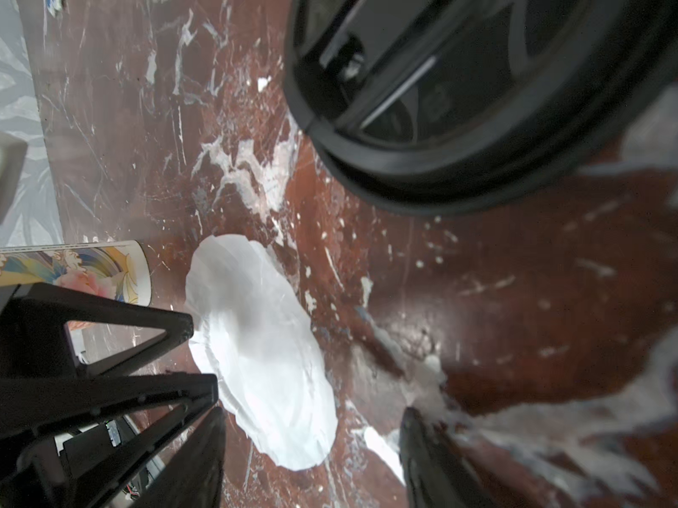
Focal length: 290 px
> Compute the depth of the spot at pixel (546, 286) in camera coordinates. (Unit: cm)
7.1 cm
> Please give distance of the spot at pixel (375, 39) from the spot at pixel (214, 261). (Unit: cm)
13.2 cm
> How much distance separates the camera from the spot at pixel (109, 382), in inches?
3.9 in
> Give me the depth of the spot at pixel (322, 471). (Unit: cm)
13.0 cm
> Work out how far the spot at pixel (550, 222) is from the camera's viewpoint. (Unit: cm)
6.9 cm
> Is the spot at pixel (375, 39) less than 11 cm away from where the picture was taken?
Yes
